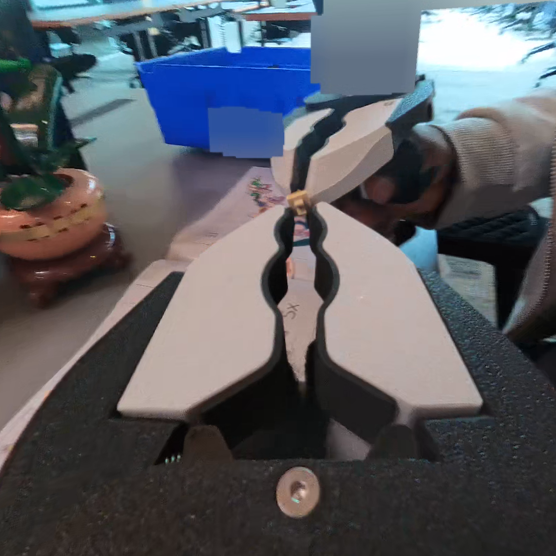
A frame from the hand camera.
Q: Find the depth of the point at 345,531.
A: 5.0 cm
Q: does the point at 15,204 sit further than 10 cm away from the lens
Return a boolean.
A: true
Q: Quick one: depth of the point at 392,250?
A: 10.0 cm
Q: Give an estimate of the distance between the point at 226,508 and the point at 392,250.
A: 7.1 cm
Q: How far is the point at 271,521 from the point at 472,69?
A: 438.3 cm
